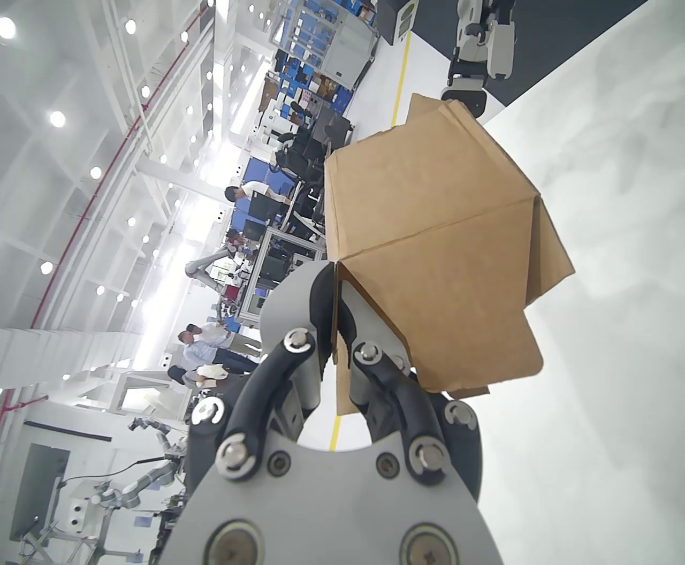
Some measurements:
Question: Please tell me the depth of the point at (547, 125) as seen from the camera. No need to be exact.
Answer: Seen from the camera, the point at (547, 125) lies at a depth of 16 inches.

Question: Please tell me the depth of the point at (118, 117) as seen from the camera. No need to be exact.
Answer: Seen from the camera, the point at (118, 117) lies at a depth of 193 inches.

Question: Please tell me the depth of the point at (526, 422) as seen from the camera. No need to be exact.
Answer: Seen from the camera, the point at (526, 422) lies at a depth of 13 inches.

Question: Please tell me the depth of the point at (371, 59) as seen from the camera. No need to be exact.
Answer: Seen from the camera, the point at (371, 59) lies at a depth of 196 inches.

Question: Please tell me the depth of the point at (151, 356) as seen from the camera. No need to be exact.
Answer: Seen from the camera, the point at (151, 356) lies at a depth of 269 inches.

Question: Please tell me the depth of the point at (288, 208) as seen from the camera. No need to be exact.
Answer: Seen from the camera, the point at (288, 208) lies at a depth of 125 inches.

